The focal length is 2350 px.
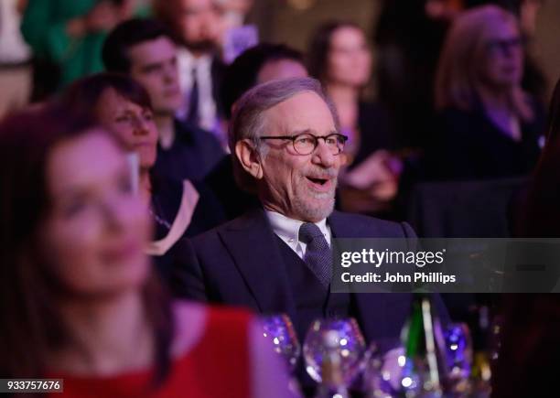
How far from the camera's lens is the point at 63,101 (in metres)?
3.96

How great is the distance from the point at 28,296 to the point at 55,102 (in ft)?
1.20

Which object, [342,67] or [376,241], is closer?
[376,241]

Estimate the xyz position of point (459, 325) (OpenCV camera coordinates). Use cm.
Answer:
(46, 32, 599)

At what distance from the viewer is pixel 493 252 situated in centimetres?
731

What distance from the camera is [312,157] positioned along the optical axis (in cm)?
718

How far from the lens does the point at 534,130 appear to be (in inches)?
464

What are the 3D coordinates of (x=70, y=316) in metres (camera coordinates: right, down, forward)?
(-0.32, 0.18, 3.62)

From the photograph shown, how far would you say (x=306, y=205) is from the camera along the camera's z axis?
7102 mm

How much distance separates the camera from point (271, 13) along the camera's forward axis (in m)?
18.4

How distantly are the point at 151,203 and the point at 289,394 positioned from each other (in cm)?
432

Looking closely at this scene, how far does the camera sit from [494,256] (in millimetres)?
7207

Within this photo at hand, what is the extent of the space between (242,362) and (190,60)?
31.8ft

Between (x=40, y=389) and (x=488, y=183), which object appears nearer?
(x=40, y=389)

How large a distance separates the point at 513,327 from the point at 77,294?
154 centimetres

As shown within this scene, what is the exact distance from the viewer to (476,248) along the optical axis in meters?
7.83

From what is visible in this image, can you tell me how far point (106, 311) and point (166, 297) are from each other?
199mm

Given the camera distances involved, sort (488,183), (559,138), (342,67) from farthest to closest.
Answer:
1. (342,67)
2. (488,183)
3. (559,138)

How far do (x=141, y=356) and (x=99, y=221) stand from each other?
28cm

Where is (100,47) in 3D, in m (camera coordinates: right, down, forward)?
(-0.97, -0.82, 12.70)

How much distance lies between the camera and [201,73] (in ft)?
43.6

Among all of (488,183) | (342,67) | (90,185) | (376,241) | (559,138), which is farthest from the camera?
(342,67)
